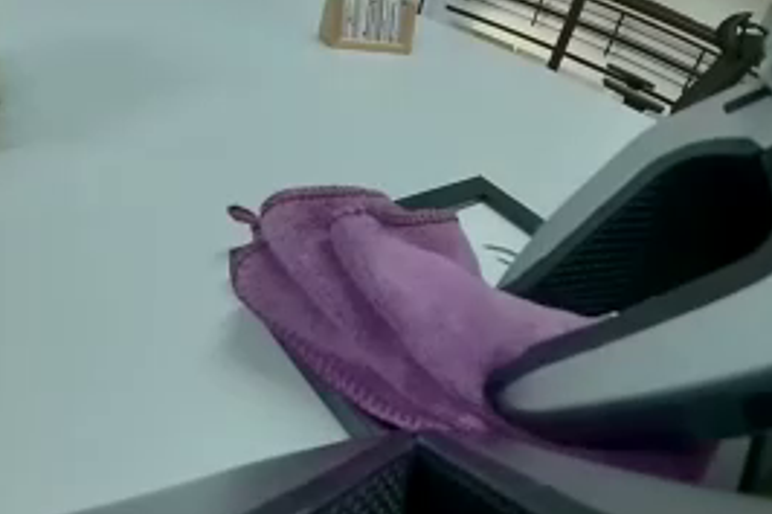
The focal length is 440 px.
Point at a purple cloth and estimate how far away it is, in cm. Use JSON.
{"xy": [370, 291], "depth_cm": 10.6}
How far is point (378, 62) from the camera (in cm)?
44.2
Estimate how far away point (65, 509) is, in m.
0.079
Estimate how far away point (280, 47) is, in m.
0.411
